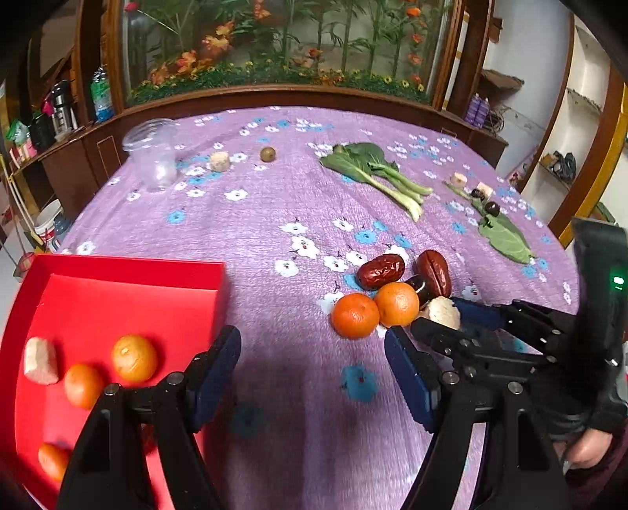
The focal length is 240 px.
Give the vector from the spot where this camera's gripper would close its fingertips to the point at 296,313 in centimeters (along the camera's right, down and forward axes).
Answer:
(-1.2, 0.2, 4.9)

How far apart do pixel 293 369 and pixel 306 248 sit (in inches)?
4.41

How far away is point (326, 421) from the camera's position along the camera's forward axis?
130mm

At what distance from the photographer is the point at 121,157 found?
0.93 metres

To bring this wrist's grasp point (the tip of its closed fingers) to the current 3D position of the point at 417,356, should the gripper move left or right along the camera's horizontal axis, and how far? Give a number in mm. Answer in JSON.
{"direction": "right", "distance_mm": 42}

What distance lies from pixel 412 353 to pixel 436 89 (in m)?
1.58

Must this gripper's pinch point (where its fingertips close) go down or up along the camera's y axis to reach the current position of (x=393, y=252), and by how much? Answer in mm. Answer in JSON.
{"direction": "up", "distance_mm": 47}

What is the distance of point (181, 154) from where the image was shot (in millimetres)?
334

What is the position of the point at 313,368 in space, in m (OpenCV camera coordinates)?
(0.000, 0.071, 0.153)

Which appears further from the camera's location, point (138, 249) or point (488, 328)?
point (138, 249)

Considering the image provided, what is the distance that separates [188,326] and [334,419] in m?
0.12

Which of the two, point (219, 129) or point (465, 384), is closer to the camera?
point (465, 384)

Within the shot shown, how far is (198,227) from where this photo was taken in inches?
9.01

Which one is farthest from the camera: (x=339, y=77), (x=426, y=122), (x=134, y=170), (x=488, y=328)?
(x=426, y=122)

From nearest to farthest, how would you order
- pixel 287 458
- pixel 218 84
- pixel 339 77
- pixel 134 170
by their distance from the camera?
pixel 287 458, pixel 134 170, pixel 218 84, pixel 339 77

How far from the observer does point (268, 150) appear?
320 mm

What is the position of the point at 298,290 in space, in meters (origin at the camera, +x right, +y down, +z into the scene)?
(-0.012, 0.021, 0.194)

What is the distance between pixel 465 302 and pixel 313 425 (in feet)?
0.49

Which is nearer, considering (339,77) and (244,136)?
(244,136)

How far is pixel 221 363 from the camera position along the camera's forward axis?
0.291 feet

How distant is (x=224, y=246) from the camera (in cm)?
21.5

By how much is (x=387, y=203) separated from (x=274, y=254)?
15.5 cm

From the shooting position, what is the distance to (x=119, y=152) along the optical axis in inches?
35.61

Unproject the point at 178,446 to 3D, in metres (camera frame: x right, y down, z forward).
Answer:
(-0.036, 0.048, 0.042)

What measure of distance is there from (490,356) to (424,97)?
5.018 ft

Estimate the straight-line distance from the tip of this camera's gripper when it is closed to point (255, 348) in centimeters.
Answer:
5.5

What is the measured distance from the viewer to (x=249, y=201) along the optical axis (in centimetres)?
26.2
